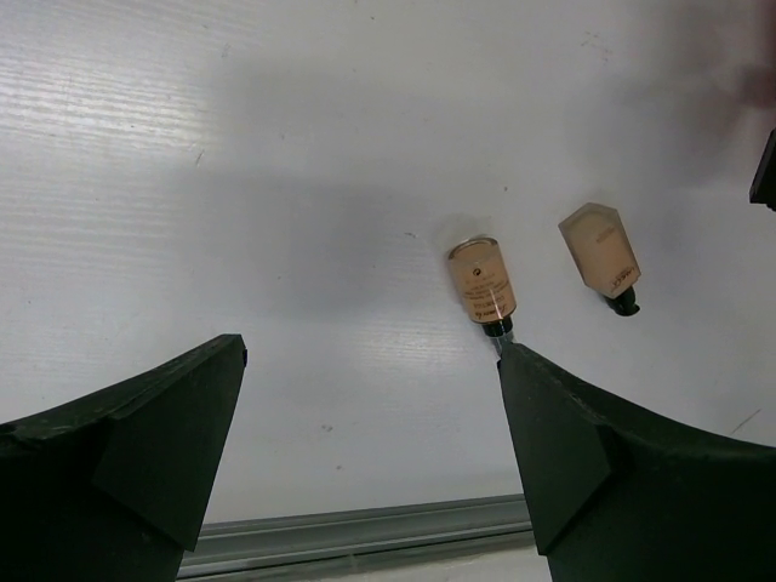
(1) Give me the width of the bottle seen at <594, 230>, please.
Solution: 4.0cm
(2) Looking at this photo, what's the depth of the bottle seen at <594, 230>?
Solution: 34.5cm
